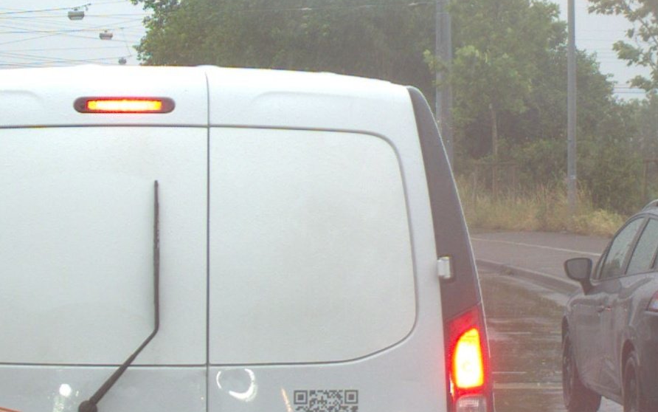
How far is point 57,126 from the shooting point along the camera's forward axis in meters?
5.83

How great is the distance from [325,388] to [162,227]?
20.6 inches

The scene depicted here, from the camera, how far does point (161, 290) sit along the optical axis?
18.9ft

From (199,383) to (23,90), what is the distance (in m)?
0.79

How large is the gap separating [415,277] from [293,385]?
38cm

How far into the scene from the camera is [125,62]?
5.78m

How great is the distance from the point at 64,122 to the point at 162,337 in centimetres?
55

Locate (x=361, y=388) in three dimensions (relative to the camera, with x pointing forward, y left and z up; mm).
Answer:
(5813, -76, -418)

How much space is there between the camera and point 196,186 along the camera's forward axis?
5808 mm

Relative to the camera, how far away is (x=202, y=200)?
580 centimetres

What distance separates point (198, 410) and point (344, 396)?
0.34 meters

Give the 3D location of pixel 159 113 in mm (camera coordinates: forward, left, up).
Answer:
(5850, 393, 213)

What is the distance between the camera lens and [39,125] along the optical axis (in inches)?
230

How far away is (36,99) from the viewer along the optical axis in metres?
5.85

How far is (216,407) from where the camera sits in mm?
5777

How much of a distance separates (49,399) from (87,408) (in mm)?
88

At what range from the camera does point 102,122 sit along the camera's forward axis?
19.1ft

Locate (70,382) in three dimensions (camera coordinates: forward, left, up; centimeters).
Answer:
(574, 59, -40)
